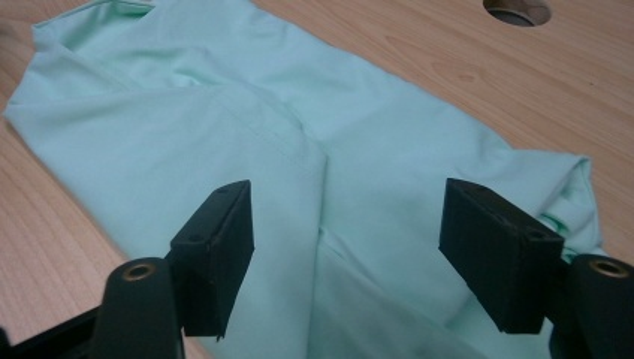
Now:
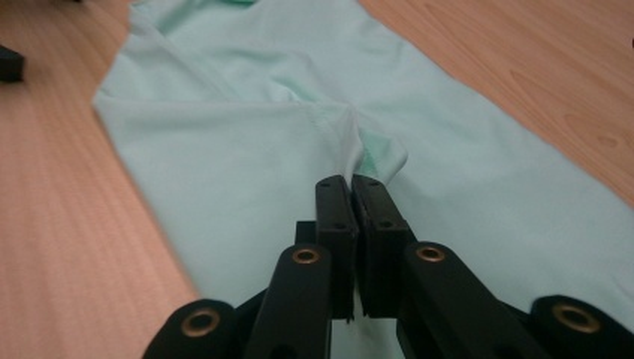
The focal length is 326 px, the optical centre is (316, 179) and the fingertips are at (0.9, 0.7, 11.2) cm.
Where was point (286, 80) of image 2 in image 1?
[187, 70]
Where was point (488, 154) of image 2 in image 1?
[363, 99]
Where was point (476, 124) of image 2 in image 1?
[356, 78]
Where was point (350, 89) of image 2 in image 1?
[245, 68]
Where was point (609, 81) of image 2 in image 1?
[465, 33]
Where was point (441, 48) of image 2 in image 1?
[326, 27]
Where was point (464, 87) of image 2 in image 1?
[344, 52]
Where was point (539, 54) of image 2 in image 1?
[408, 20]
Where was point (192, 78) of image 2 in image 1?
[99, 80]
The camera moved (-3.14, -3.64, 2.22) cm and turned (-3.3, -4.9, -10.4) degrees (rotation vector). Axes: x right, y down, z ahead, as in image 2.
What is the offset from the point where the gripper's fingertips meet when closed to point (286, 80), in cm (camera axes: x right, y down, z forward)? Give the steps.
In image 1: (187, 70)
Lens distortion: small
Corrected for the turn = (187, 70) rotated by (3.3, 4.9, 10.4) degrees = (239, 33)
Disparity in x = 239 - 286 = -47 px
Pixels from centre = 239 - 316 = -77 px
Depth = (focal length * move right - pixels from centre * move ahead) / disparity = (326 * (-3.14) - (-77) * 2.22) / (-47) = (-1023.64 - (-170.94)) / (-47) = -852.7 / (-47) = 18.1 cm
Right of the camera = (x - centre x) * depth / focal length = (286 - 316) * 18.1 / 326 = -1.7 cm
Down from the camera = (y - centre y) * depth / focal length = (80 - 179) * 18.1 / 326 = -5.5 cm
Offset = (right, down, depth) - fingertips = (-1.7, -5.5, 18.1) - (0.9, 0.7, 11.2) = (-2.6, -6.2, 6.9) cm
Between the fingers? no
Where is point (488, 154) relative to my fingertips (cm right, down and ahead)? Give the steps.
In image 1: (363, 99)
Lens distortion: small
Corrected for the turn = (363, 99) rotated by (3.3, 4.9, 10.4) degrees = (409, 90)
Disparity in x = 409 - 488 = -79 px
Pixels from centre = 409 - 316 = 93 px
Depth = (focal length * move right - pixels from centre * move ahead) / disparity = (326 * (-3.14) - 93 * 2.22) / (-79) = (-1023.64 - 206.46) / (-79) = -1230.1 / (-79) = 15.6 cm
Right of the camera = (x - centre x) * depth / focal length = (488 - 316) * 15.6 / 326 = 8.2 cm
Down from the camera = (y - centre y) * depth / focal length = (154 - 179) * 15.6 / 326 = -1.2 cm
Offset = (right, down, depth) - fingertips = (8.2, -1.2, 15.6) - (0.9, 0.7, 11.2) = (7.3, -1.9, 4.4) cm
Between the fingers? no
